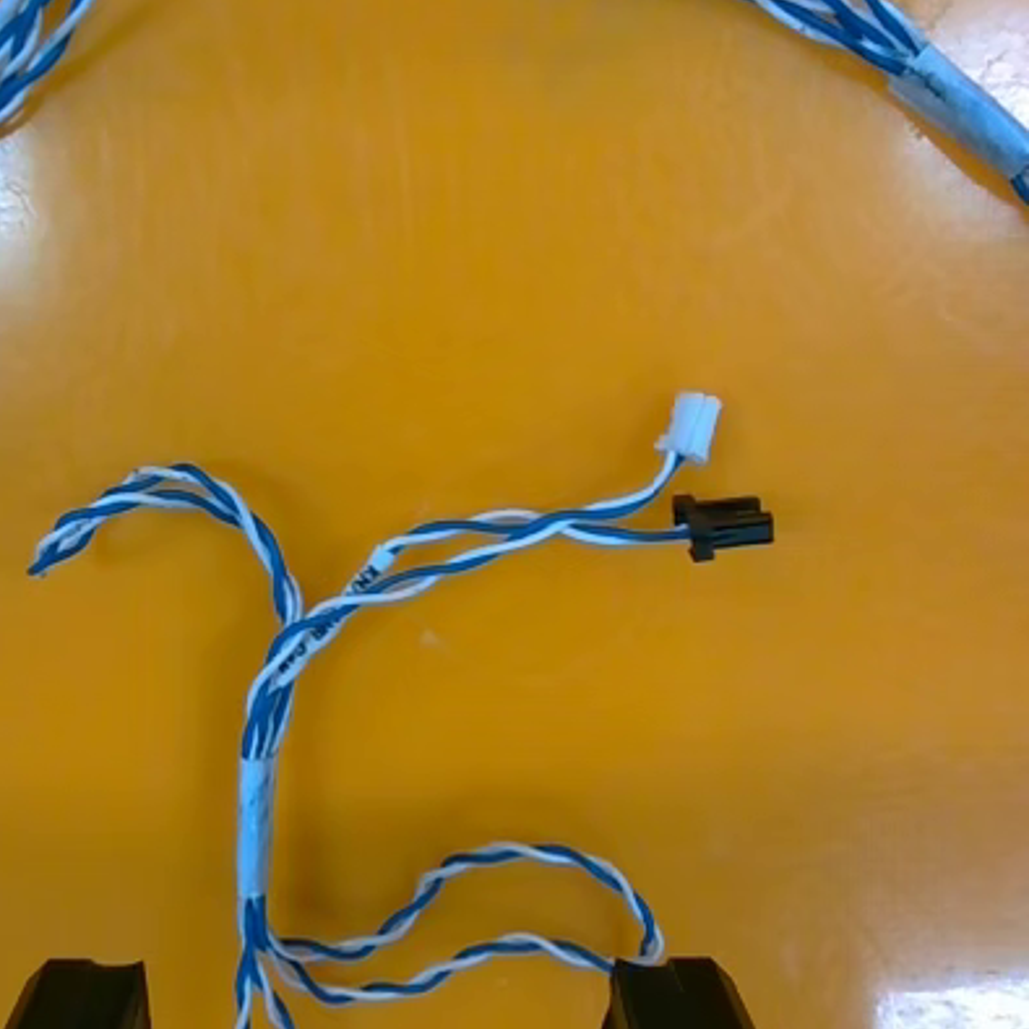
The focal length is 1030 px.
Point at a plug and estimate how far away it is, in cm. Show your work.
Location: (709, 524)
Endpoints: (686, 528), (772, 528)
Span in pixels = 772 - 686 = 86 px
Real span ≈ 1.1 cm
Distance = focal length · real span / span in pixels = 1030 · 1.1 / 86 = 13.2 cm
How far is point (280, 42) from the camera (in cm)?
12.7
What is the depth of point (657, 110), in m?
0.125
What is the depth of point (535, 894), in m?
0.146
